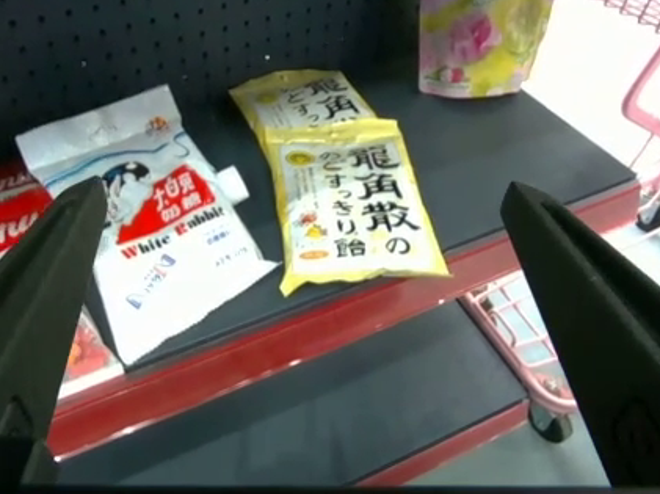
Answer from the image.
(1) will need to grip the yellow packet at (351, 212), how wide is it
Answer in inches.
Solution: 5 in
